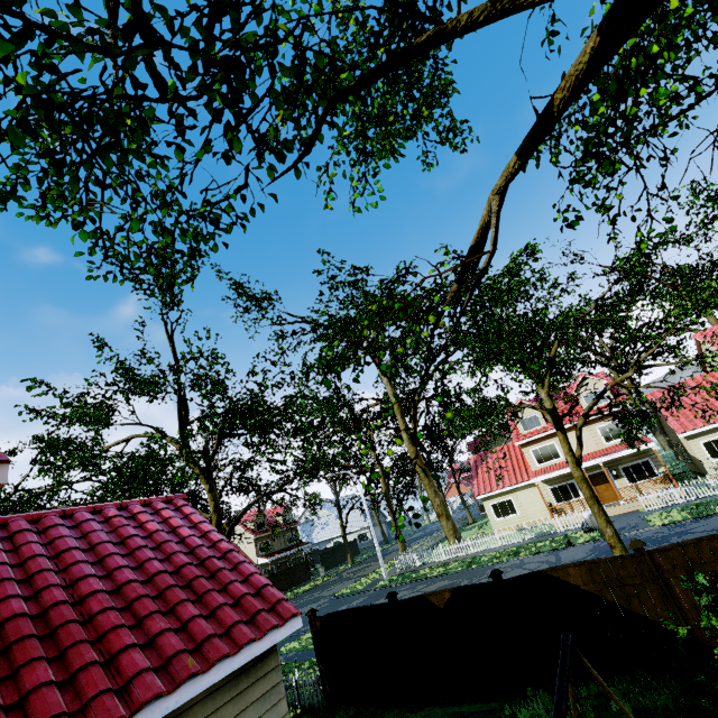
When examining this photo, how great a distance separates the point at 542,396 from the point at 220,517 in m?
13.2

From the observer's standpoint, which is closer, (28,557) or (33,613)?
(33,613)

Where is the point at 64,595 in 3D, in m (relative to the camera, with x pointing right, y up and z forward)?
(-4.75, -3.81, 5.79)

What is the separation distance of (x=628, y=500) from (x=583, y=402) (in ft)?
23.6

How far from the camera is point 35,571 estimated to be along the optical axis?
5996 millimetres

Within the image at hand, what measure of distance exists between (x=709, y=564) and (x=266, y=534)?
1826 inches

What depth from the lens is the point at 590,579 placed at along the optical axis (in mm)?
7832

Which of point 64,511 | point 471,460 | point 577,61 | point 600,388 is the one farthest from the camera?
point 471,460

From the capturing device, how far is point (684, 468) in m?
32.8

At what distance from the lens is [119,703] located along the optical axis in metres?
4.64

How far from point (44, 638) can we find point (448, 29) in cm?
838

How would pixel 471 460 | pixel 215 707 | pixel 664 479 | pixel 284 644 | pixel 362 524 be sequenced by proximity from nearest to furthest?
pixel 215 707
pixel 284 644
pixel 664 479
pixel 471 460
pixel 362 524

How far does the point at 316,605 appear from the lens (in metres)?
27.0

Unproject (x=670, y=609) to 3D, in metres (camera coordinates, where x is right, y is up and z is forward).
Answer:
(6.12, -4.93, 7.05)

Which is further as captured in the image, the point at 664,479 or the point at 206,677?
the point at 664,479

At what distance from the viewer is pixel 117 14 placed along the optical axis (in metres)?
5.56

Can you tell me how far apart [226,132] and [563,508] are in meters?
30.4

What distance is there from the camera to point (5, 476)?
3836mm

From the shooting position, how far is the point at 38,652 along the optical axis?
15.9ft

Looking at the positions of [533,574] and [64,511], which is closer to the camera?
[64,511]

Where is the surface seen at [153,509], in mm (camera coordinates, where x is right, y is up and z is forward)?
(-5121, -3753, 8930)

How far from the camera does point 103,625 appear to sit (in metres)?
5.53

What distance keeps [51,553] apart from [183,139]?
7.73m
